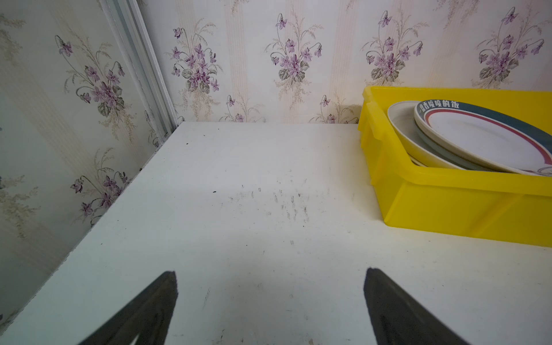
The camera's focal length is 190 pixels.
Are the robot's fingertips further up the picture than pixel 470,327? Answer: Yes.
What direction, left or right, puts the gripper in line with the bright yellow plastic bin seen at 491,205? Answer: Right.
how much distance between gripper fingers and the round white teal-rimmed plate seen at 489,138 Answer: 0.393 meters.
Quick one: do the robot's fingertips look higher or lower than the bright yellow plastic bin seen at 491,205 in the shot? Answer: Lower.
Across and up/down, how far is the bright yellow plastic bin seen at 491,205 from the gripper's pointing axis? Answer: Right by 0.224 meters, down by 0.029 meters.
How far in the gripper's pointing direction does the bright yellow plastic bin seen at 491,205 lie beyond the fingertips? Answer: 0.095 meters.
